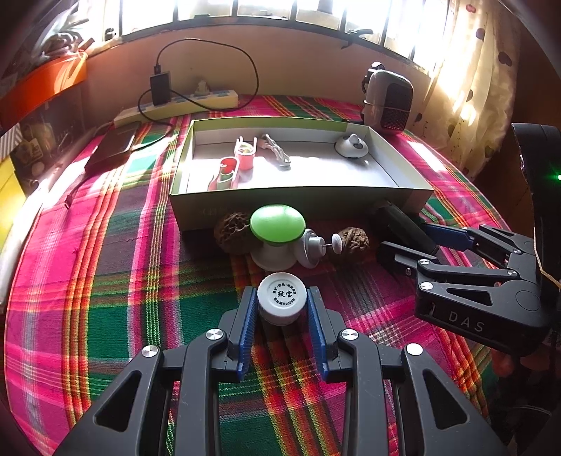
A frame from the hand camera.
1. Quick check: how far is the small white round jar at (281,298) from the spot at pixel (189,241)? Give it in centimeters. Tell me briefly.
Around 8.4 centimeters, point to point.
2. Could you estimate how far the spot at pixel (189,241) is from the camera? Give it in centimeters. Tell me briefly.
15.0 centimeters, roughly.
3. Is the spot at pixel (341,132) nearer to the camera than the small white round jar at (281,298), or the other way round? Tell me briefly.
The small white round jar at (281,298).
